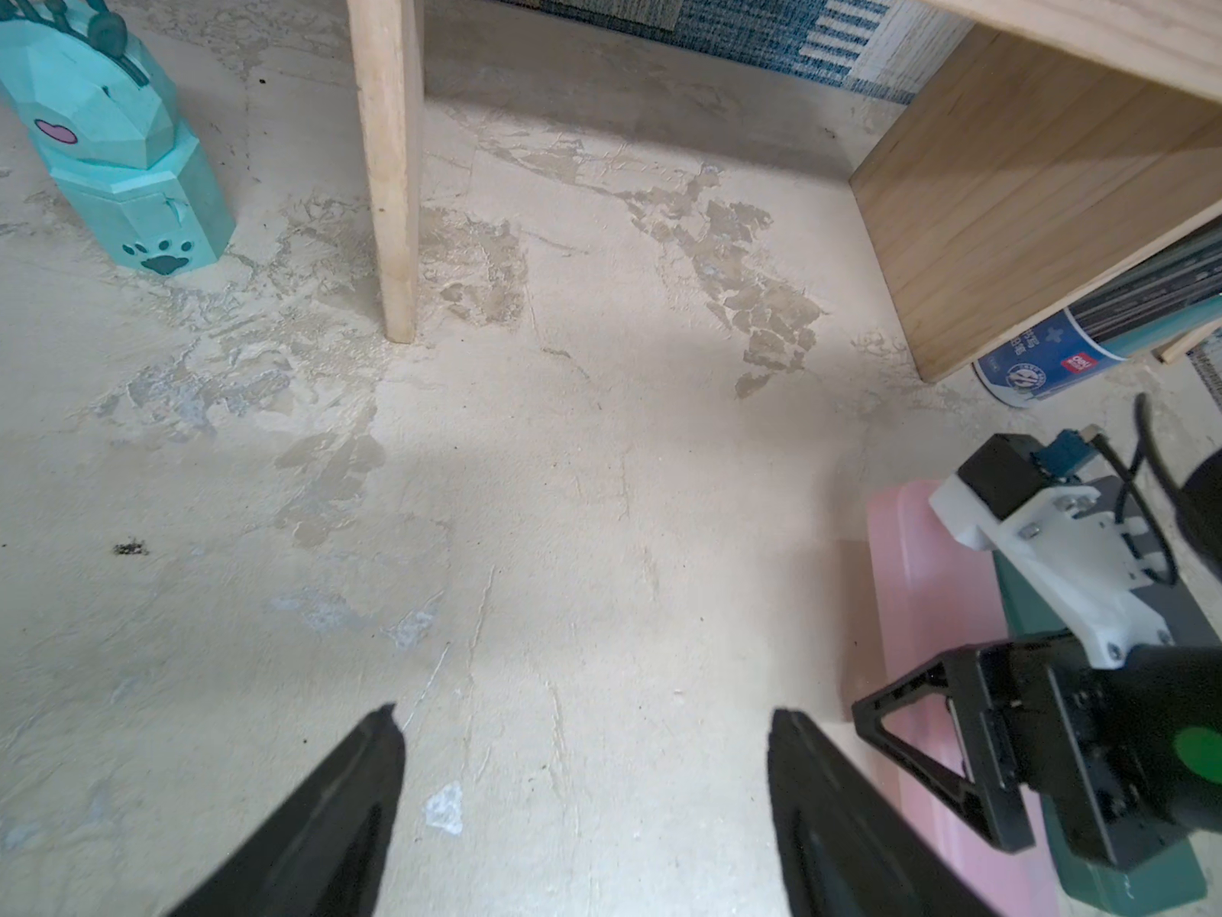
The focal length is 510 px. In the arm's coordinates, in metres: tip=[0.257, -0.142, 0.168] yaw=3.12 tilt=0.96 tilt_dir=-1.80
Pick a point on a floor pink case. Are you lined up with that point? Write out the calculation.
Floor pink case: pixel (920, 570)
Where the gripper would land if it went straight down: (492, 726)
Offset right in the image ≈ 0.213 m
Offset up in the image ≈ 0.068 m
Image right, in the arm's axes = (cos(yaw), sin(yaw)) = (cos(3.12), sin(3.12)) = (-1.000, 0.022)
Image up, in the arm's axes = (-sin(yaw), cos(yaw)) = (-0.022, -1.000)
Move = offset right × image right + offset up × image up = 0.213 × (-1.000, 0.022) + 0.068 × (-0.022, -1.000) = (-0.214, -0.063) m
New position = tip + move = (0.257, -0.142) + (-0.214, -0.063) = (0.043, -0.205) m
Length of the move = √((-0.214)² + (-0.063)²) = 0.223 m
Lined up (within 0.02 m)? 0.223 ≥ 0.02, so no
